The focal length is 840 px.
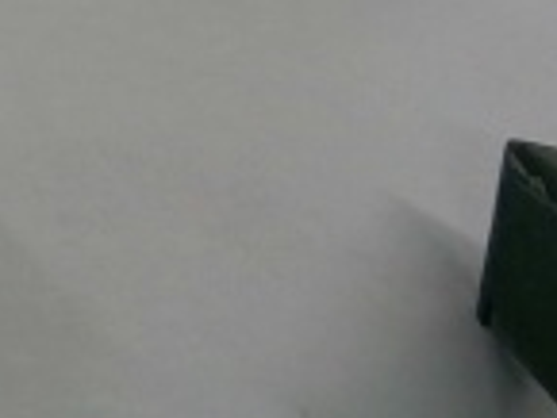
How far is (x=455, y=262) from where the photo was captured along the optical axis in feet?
0.39

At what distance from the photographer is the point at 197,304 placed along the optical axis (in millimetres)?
109

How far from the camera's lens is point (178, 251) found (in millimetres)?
111

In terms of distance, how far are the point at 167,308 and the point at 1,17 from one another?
0.168ft

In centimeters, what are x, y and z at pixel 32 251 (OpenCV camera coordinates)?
(-3.2, 0.6, 10.7)

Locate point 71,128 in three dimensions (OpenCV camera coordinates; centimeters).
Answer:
(-2.9, -1.1, 11.5)

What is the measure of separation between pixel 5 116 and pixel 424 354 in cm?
6.4

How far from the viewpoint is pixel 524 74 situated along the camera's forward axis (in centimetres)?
13.3

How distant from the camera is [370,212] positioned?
11.9 centimetres

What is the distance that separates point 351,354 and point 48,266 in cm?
4.0

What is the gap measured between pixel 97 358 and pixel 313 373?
0.03 meters

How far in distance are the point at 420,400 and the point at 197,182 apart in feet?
0.13

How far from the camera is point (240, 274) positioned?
11.2 centimetres

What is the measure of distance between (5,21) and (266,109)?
1.62 inches

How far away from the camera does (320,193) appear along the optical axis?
0.12 meters

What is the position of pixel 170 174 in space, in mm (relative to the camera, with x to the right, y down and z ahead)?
(-15, -5, 115)

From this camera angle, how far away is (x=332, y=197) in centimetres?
11.9

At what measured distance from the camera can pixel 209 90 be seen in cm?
12.2
